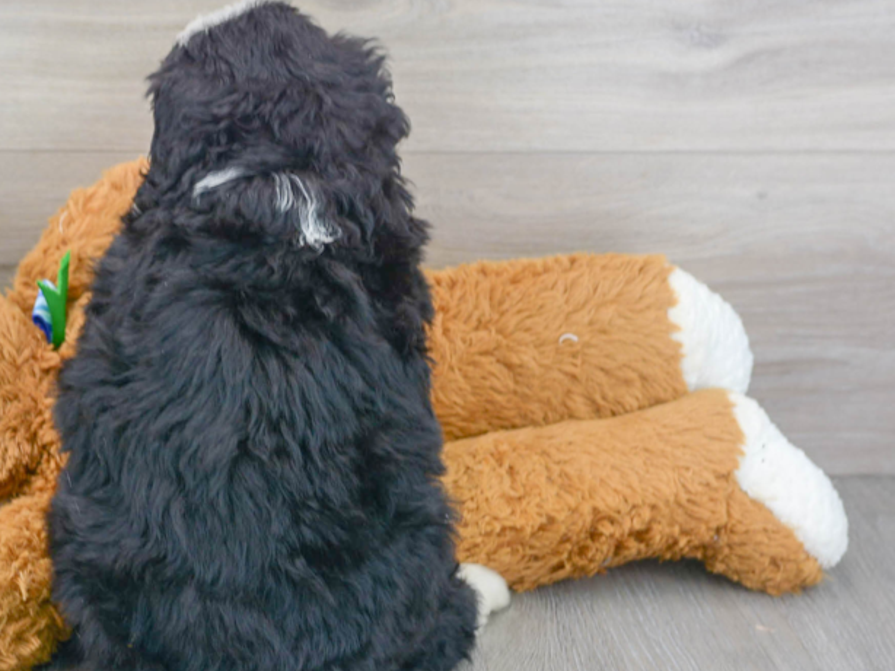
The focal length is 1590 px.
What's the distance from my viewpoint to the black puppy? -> I'd estimate 0.59 m.
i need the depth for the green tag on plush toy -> Around 0.70 m.
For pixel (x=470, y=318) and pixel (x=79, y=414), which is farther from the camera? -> Pixel (x=470, y=318), it's more distant.
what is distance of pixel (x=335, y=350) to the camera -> Around 0.59 m.
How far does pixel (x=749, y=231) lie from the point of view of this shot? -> 0.80 m, roughly.
